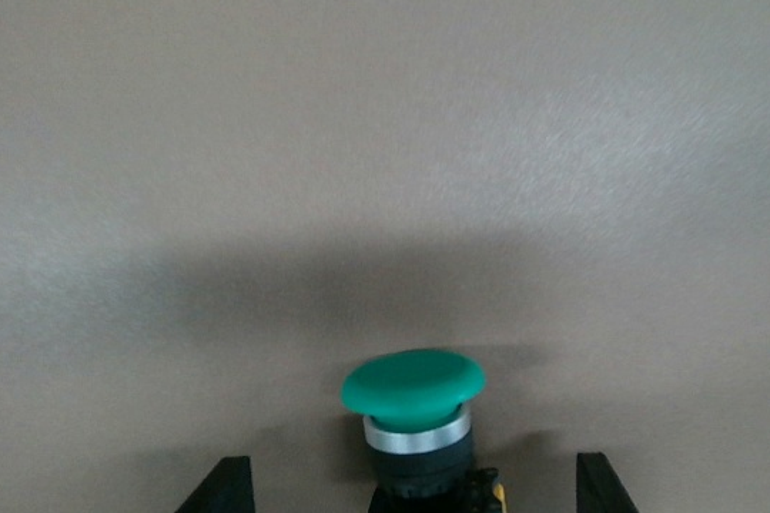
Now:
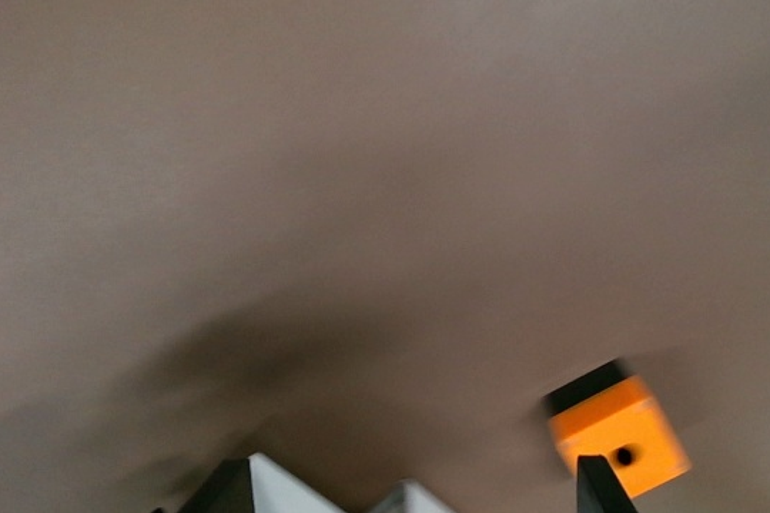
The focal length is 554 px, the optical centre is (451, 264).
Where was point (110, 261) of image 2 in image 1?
out of view
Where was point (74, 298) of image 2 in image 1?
out of view
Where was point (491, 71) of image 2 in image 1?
[69, 444]
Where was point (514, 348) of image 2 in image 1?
out of view
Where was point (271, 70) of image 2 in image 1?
out of view
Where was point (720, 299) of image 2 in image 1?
out of view
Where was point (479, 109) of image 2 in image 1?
[31, 512]
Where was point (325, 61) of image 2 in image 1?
out of view
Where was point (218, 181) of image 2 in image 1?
out of view
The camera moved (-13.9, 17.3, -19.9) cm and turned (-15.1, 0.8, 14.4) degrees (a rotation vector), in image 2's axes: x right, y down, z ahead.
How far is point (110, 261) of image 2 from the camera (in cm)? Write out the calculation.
In image 1: out of view, so can't triangulate
Estimated depth ≈ 41.6 cm
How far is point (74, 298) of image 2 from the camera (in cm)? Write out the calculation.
In image 1: out of view, so can't triangulate
Estimated depth ≈ 42.4 cm
